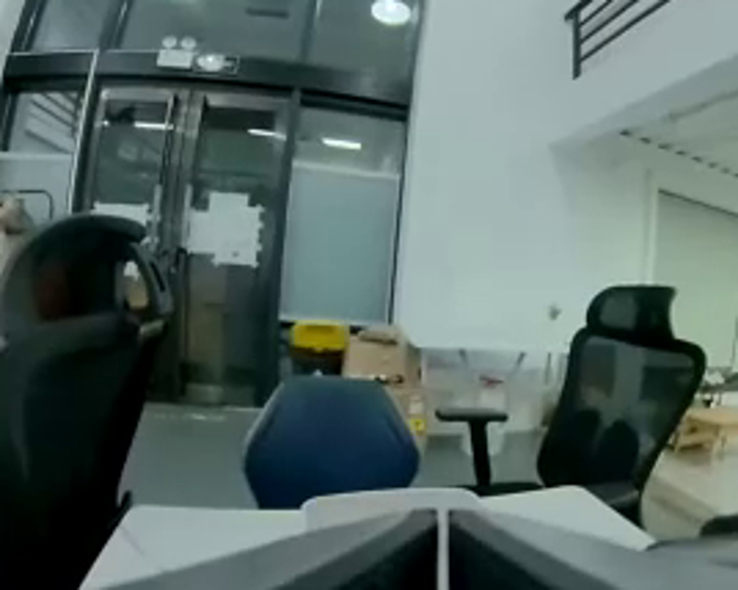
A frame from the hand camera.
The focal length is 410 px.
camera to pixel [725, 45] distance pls approx. 145.1 centimeters
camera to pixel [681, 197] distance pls approx. 343.2 centimeters
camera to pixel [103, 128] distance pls approx. 296.3 centimeters
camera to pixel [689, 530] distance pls approx. 173.8 centimeters
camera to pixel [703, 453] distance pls approx. 288.0 centimeters
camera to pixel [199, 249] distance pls approx. 308.0 centimeters
